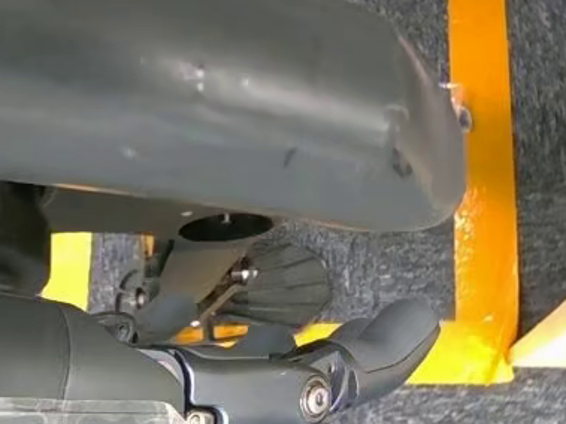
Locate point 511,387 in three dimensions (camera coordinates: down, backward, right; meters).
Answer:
(0.164, -0.605, 0.212)

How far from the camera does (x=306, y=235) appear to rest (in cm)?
69.2

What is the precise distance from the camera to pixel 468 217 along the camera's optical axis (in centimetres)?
65.7

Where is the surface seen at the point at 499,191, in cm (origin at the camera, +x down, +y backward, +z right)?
(-2.0, -65.6, 21.7)

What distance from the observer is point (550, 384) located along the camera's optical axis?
598 millimetres

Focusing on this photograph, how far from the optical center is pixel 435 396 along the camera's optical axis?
619 mm

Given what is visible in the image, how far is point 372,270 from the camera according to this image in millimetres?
668

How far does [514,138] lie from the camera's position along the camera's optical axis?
26.21 inches

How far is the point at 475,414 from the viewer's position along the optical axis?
60.6cm

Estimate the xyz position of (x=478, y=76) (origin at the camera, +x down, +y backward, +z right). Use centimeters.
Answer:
(-14.4, -69.1, 20.7)

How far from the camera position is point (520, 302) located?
62.6 centimetres

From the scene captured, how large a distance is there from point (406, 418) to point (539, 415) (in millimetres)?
119

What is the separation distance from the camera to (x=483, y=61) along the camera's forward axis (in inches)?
27.32
